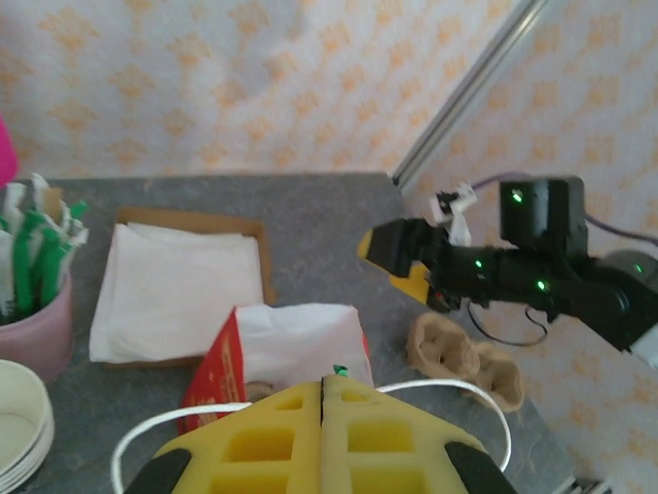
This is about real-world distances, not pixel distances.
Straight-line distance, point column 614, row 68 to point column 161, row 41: 685 mm.
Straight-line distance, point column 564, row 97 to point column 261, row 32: 527 mm.
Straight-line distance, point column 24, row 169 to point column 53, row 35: 223 mm.
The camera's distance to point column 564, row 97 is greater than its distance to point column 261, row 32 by 121 mm.
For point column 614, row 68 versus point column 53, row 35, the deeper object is point column 614, row 68.
